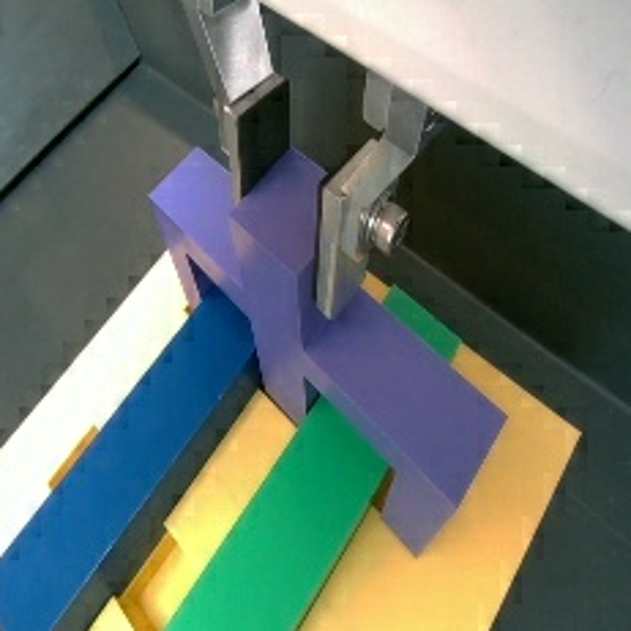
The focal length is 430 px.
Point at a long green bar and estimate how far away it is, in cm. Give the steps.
Location: (249, 599)
Endpoints: (225, 544), (313, 603)
Apparent size = sqrt((313 - 225)^2 + (603 - 544)^2) = 106 px
Actual size ≈ 3.8 cm
Depth = focal length * actual size / apparent size = 430 * 3.8 / 106 = 15.4 cm
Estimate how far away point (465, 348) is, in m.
0.216
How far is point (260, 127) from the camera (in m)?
0.129
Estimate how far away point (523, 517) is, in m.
0.183
